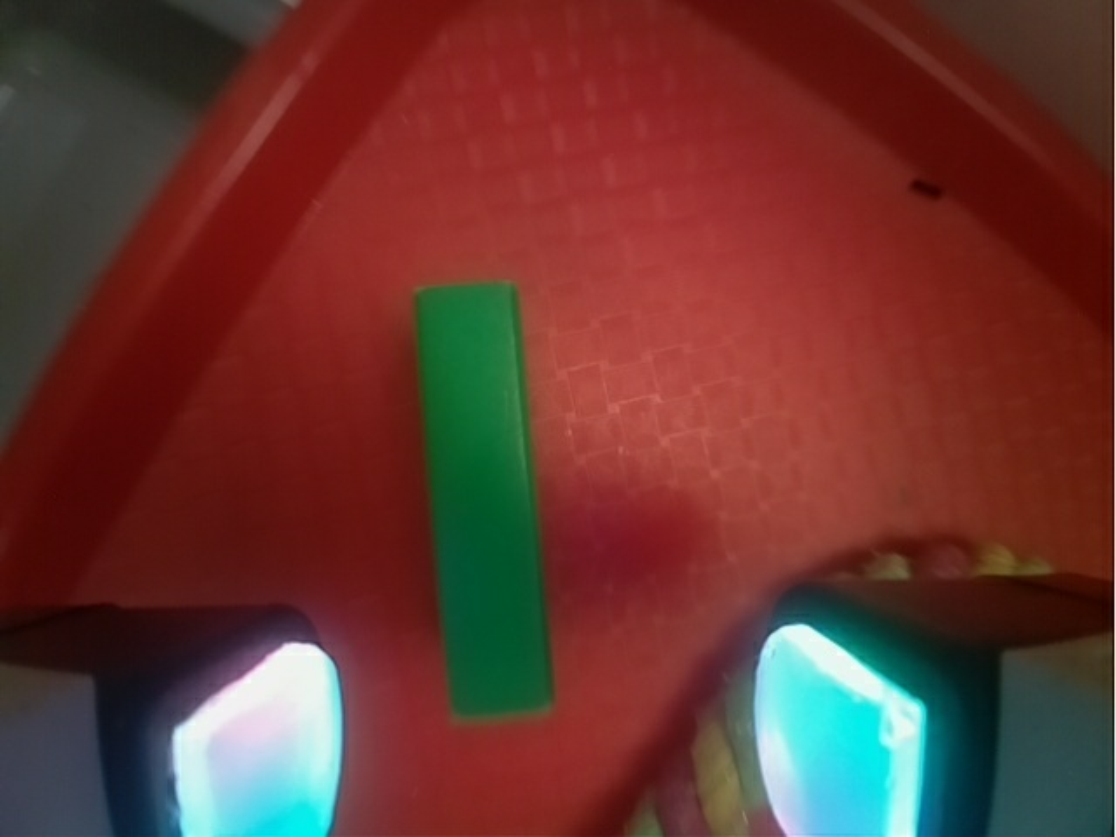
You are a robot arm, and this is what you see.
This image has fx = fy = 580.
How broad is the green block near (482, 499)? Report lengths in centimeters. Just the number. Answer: 1.5
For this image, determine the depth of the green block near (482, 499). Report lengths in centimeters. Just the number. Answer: 7.8
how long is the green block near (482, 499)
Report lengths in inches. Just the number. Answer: 2.3
